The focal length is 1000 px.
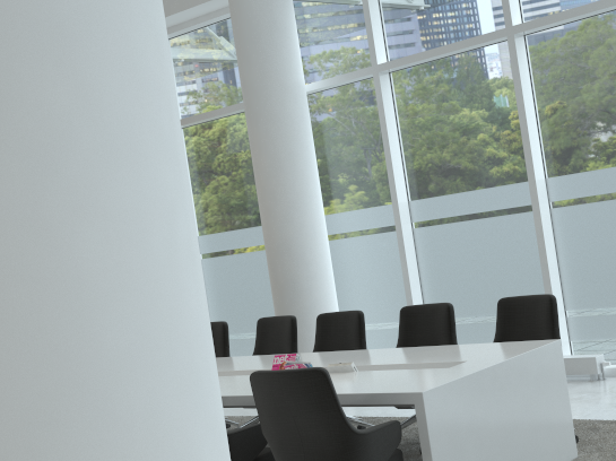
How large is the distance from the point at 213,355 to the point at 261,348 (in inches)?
252

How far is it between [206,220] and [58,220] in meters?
10.3

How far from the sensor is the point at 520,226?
30.4ft

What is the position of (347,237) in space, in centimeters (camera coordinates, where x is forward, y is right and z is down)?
(1071, 43, 8)

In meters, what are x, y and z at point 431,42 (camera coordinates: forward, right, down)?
(9.77, 1.21, -1.84)

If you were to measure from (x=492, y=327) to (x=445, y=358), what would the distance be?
3747mm

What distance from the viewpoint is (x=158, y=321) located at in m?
1.87

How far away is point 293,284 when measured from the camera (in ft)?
33.1

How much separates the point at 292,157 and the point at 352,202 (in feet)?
3.07

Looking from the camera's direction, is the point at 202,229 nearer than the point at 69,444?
No

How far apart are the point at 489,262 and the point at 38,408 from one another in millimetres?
8092

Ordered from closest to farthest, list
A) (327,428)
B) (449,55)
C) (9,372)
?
(9,372)
(327,428)
(449,55)

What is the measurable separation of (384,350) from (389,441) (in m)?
1.94

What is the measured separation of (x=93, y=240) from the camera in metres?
1.81

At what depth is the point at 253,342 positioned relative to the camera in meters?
11.8

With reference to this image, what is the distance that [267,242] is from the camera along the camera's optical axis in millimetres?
10249

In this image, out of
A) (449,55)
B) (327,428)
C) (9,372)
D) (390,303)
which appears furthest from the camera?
(390,303)

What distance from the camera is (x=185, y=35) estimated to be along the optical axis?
12.0 meters

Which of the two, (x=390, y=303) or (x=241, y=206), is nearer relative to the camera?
(x=390, y=303)

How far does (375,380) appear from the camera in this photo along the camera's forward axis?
5558 mm

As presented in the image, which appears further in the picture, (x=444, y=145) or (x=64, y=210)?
(x=444, y=145)

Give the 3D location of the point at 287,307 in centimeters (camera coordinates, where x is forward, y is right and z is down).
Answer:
(1012, -20, 78)

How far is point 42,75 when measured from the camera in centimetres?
178
